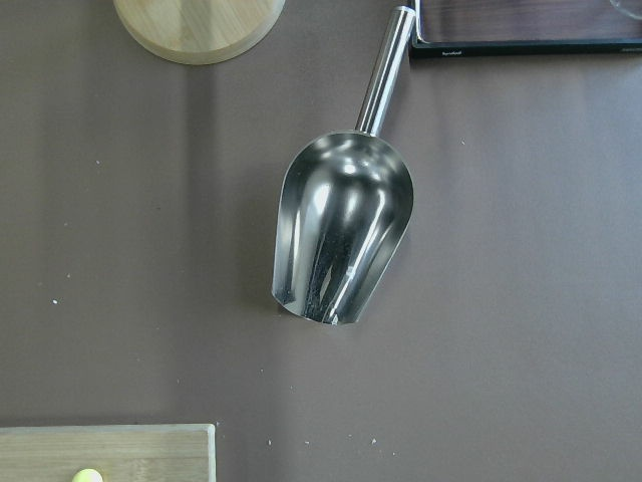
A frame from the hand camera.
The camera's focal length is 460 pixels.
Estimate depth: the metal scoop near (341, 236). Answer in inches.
13.8 inches

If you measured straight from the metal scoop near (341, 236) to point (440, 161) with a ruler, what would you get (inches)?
4.2 inches

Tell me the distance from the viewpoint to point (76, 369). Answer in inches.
14.6 inches

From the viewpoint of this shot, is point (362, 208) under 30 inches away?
yep

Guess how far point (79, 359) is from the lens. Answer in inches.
14.6 inches

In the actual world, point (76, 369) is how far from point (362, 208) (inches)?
10.3 inches

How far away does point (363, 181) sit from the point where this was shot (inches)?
13.8 inches

